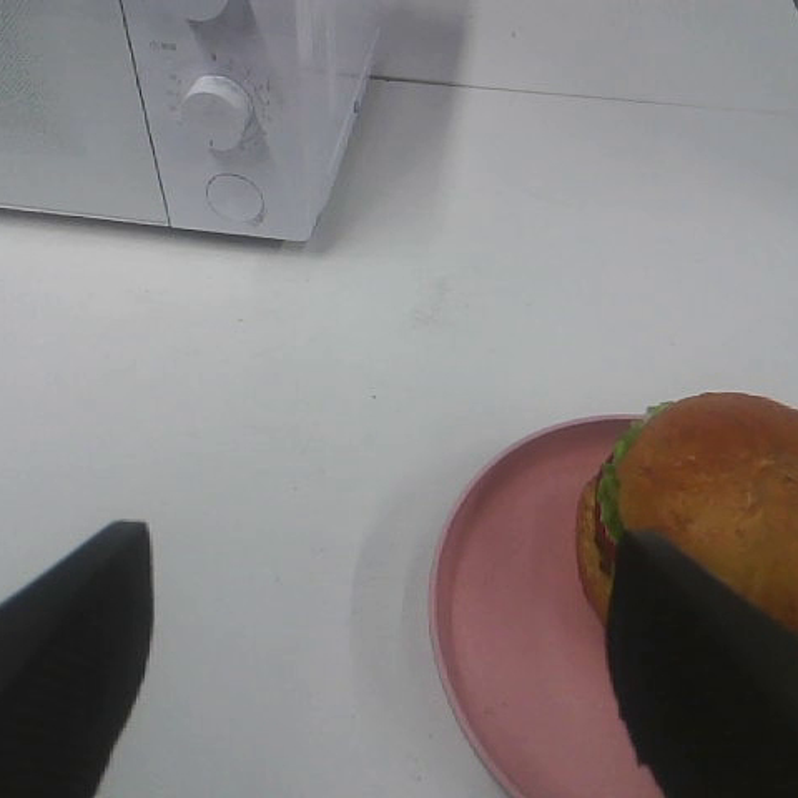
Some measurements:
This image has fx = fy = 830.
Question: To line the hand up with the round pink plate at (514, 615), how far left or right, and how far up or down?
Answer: Right 6.0 centimeters and down 16.4 centimeters

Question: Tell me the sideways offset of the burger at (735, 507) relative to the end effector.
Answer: Right 12.1 centimeters

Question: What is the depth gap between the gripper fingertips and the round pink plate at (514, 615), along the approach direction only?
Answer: 20.5 centimeters

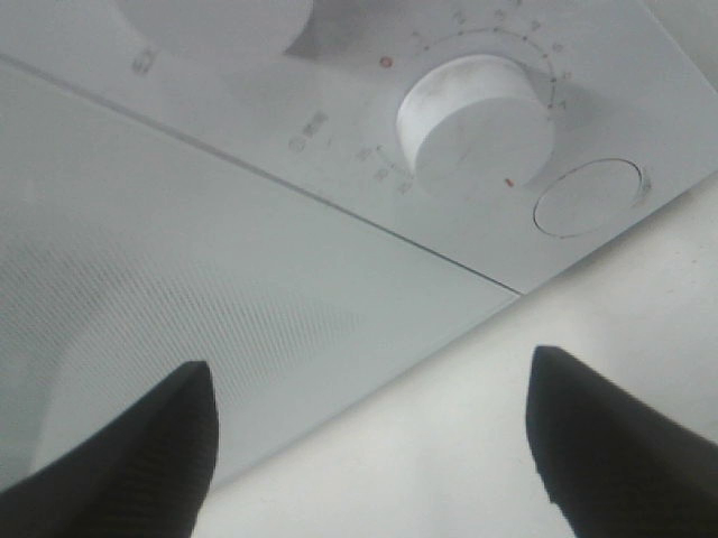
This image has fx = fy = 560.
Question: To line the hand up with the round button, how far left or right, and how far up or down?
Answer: Right 7.3 centimeters and up 2.4 centimeters

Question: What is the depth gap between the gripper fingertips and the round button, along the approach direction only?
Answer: 6.9 centimeters

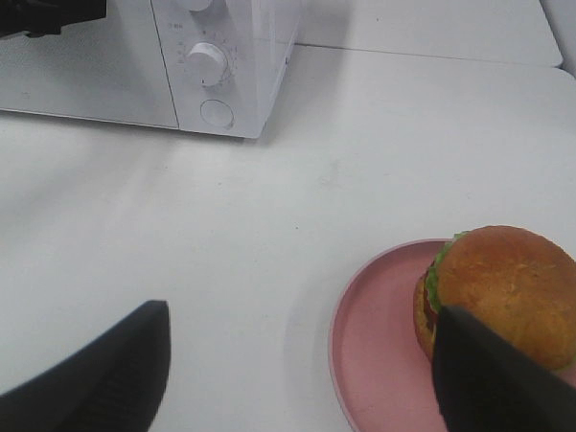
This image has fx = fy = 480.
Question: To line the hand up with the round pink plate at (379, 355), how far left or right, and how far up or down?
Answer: Right 6.0 centimeters and down 16.4 centimeters

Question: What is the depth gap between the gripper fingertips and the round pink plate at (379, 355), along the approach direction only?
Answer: 20.5 centimeters

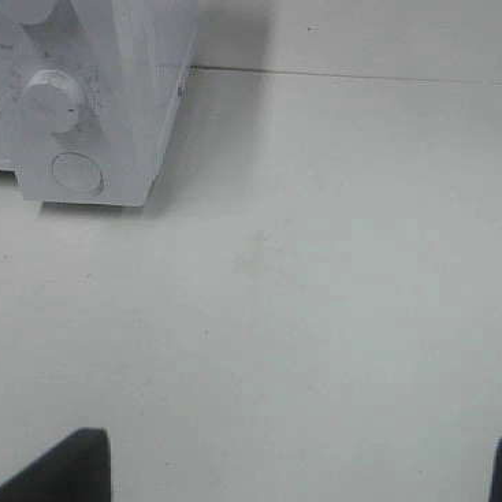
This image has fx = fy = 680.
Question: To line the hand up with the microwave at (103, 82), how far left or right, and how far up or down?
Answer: Left 12.6 centimeters and up 4.6 centimeters

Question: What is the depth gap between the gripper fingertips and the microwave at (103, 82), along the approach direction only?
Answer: 37.3 centimeters

